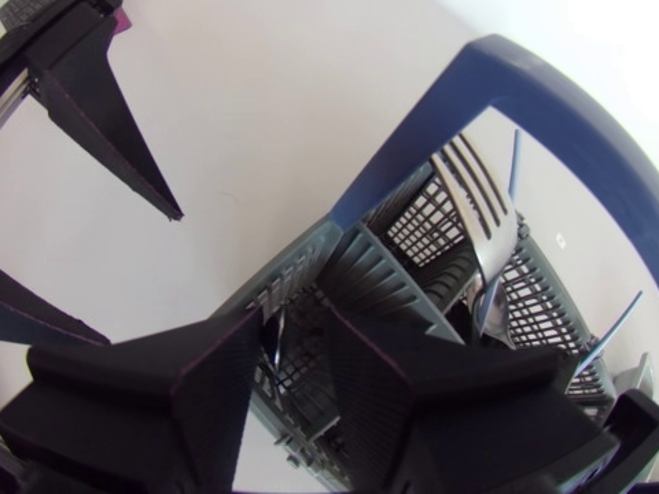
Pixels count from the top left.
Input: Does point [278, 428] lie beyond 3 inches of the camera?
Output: yes
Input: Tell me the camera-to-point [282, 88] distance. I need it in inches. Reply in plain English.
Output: 12 inches, roughly.
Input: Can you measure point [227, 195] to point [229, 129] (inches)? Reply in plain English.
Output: Around 3 inches.
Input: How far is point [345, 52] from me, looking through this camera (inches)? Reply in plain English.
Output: Maybe 13 inches.
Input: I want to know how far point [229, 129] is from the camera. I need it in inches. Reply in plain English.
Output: That's 10 inches.
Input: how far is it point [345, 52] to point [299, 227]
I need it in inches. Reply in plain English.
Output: roughly 10 inches
